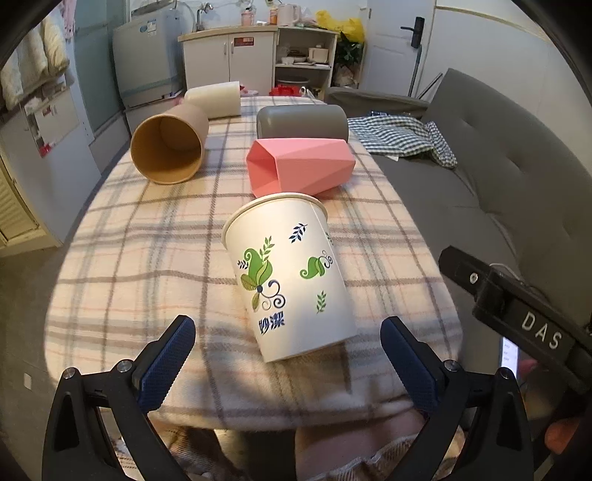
- With focus locked on the white cup at x=276, y=239, does the brown paper cup at x=169, y=141 sit behind the focus or in front of the focus?
- behind the focus
- Which way would a fan aimed from the brown paper cup at x=169, y=141 at the white cup at x=276, y=239 push the air, right or left as seen by the camera?
- right
- Cutting a taut straight cable from the camera to each object, which object, the brown paper cup at x=169, y=141 or the white cup at x=276, y=239, gets the longer cable?
- the brown paper cup
- To crop the white cup at x=276, y=239 out of this picture while leaving the brown paper cup at x=169, y=141 in, which edge, left or right, should the crop come from?
- right
